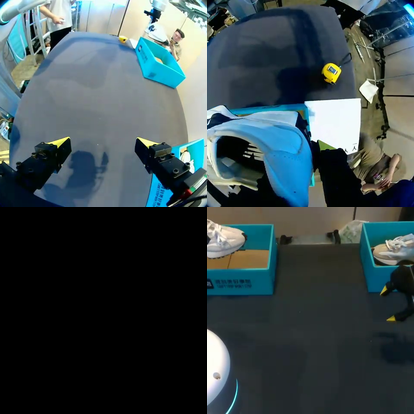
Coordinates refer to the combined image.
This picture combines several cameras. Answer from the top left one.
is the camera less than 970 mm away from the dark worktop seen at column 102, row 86 yep
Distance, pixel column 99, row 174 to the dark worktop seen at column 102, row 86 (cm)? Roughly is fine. The 3D distance between pixel column 99, row 174 and the dark worktop seen at column 102, row 86 comes to 36 cm.
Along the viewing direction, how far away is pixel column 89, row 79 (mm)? Pixel column 89, row 79 has a depth from the camera of 420 mm.
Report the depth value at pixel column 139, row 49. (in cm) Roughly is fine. The depth of pixel column 139, row 49 is 57 cm.
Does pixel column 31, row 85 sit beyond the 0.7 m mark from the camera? nope
